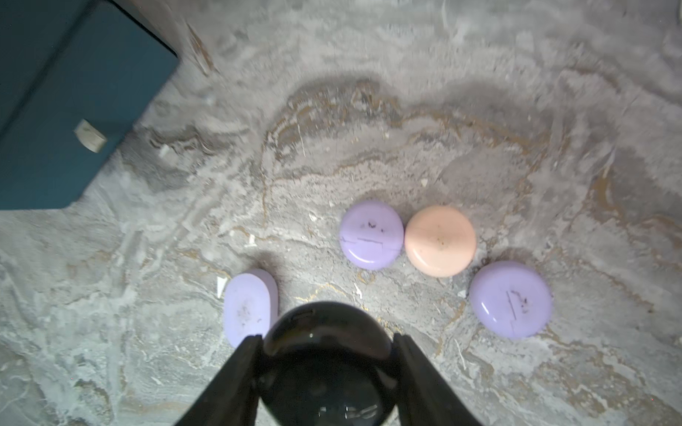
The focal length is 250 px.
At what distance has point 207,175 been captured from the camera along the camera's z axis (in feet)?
0.72

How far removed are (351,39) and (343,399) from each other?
0.23 m

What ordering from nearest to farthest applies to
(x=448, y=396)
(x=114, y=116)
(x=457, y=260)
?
(x=448, y=396)
(x=457, y=260)
(x=114, y=116)

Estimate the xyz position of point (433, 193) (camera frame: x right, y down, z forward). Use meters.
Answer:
(0.072, -0.014, 0.199)

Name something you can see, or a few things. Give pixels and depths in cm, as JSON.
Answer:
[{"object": "pink case", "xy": [440, 240], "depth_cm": 17.9}]

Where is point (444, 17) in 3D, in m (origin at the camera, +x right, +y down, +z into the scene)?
(0.081, -0.144, 0.196)

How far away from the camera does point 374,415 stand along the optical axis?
7.7cm

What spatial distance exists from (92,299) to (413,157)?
0.33 m

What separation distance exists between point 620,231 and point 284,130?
0.26m

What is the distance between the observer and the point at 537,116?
190 mm

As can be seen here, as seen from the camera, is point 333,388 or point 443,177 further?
point 443,177

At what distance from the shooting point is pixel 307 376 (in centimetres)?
7.5

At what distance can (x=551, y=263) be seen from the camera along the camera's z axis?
19.1 centimetres

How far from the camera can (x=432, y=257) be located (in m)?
0.18

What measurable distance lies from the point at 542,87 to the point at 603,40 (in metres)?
0.05

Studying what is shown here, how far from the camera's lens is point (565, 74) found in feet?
0.61

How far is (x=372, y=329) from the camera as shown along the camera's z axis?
7.9 cm

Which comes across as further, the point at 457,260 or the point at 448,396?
the point at 457,260
